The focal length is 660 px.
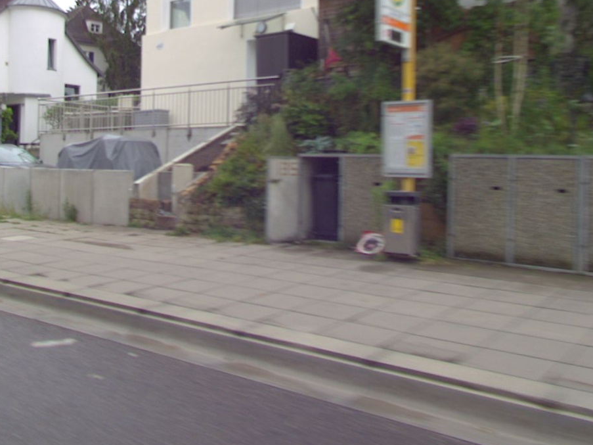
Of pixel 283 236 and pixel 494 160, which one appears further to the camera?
pixel 283 236

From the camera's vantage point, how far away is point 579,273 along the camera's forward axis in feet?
24.9

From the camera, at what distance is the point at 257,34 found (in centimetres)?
1565

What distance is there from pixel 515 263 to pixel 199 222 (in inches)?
183

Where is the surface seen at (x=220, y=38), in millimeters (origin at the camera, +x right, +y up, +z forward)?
(-1909, 4537, 16260)

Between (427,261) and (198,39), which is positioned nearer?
(427,261)

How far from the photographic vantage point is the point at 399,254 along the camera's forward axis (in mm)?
7830

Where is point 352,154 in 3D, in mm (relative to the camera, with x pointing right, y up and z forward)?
(790, 964, 9755)

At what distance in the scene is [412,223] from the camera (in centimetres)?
772

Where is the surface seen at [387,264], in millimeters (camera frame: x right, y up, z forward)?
(1023, -454, 7935)

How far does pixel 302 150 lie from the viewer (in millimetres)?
10552

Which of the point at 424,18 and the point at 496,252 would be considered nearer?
the point at 496,252

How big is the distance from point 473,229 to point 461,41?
3.96 metres

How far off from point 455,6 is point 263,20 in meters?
5.79

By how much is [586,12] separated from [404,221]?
6.84 m

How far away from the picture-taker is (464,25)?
10.7 m

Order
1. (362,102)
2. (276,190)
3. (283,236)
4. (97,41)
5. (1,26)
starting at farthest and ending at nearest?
(97,41) → (1,26) → (362,102) → (276,190) → (283,236)

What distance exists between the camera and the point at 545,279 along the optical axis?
7.67 m

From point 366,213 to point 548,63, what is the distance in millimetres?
3799

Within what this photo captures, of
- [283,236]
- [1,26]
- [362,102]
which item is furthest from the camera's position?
[1,26]

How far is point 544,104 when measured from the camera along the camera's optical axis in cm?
944

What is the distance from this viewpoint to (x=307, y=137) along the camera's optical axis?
1111 cm

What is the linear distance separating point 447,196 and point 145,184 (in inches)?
209
